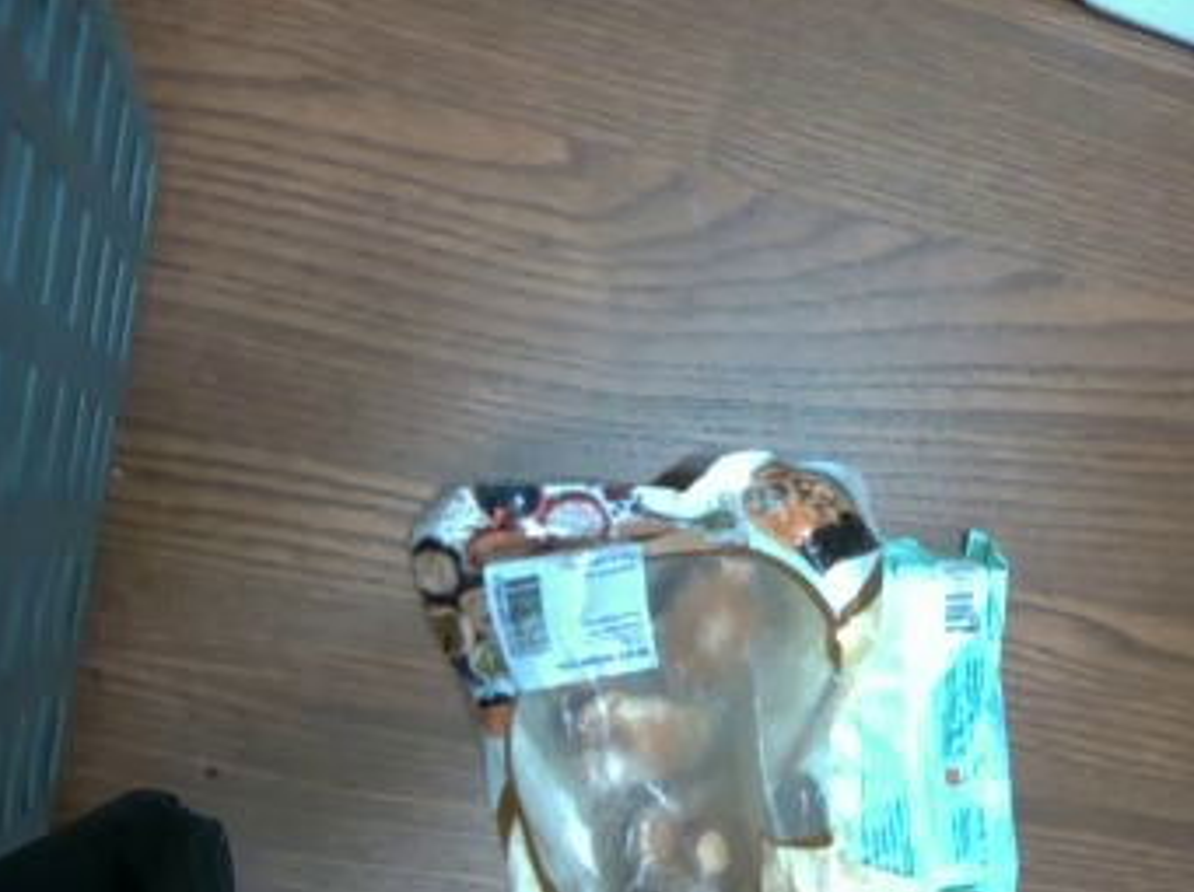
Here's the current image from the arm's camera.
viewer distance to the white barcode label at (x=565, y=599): 34.1 cm
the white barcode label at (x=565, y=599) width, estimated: 4.6 cm
